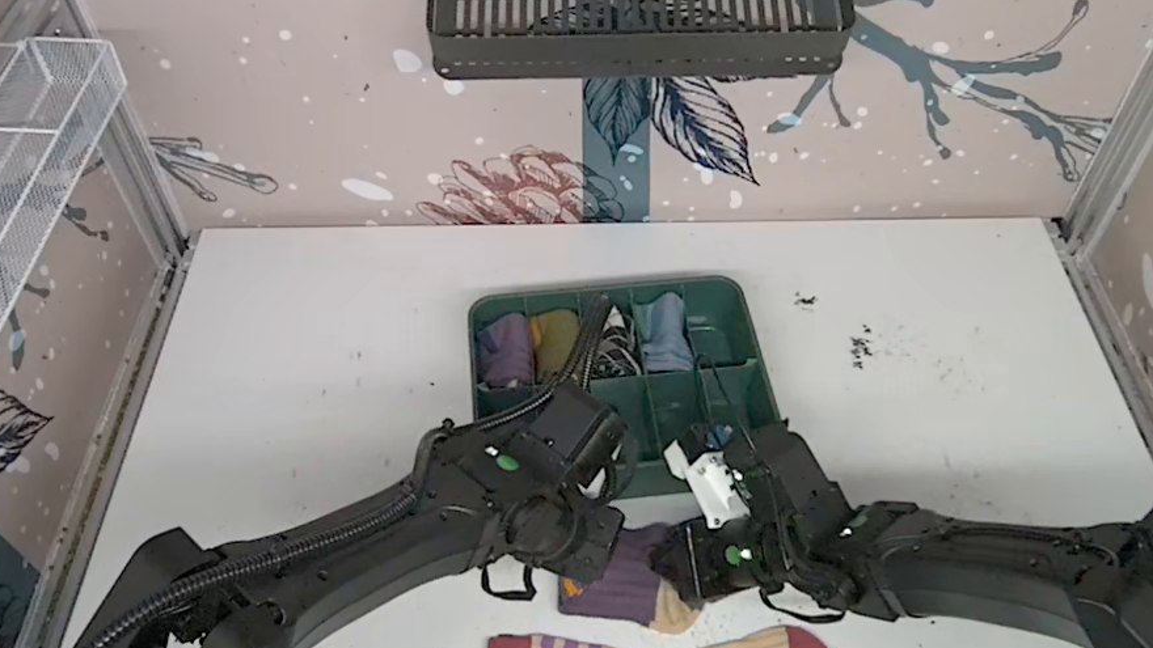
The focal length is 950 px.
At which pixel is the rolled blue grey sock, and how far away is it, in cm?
(667, 347), 102.1 cm
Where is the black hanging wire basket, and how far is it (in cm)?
(605, 15), 107.4 cm
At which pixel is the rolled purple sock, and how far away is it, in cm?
(512, 346), 102.3 cm
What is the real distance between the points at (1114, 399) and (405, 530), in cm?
87.4
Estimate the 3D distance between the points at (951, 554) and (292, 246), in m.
0.92
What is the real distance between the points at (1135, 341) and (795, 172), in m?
0.46
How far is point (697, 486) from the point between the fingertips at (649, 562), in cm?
10.7
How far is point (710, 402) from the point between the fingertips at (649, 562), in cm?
18.2
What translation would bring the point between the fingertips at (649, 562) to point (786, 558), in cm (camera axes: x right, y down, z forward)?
9.0, -5.0, -18.0
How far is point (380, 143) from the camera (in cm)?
117.6
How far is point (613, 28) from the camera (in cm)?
106.5
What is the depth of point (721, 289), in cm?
106.6
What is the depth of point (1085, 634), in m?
0.49
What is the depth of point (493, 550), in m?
0.61
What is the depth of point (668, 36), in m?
1.07
